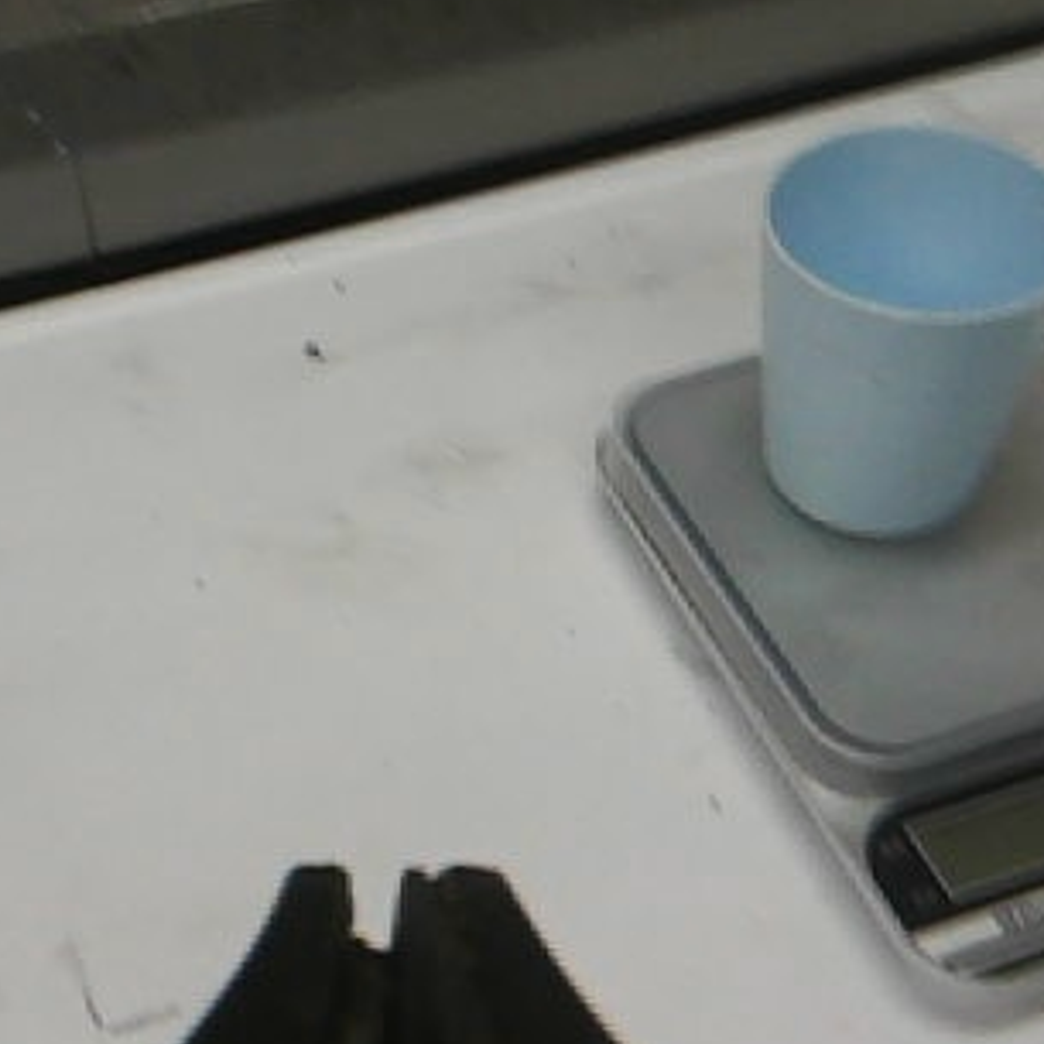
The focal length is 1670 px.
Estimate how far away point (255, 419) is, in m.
0.547
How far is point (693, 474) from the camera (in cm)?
47.1
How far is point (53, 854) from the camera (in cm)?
43.6
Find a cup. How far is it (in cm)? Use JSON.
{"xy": [912, 326], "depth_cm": 38.3}
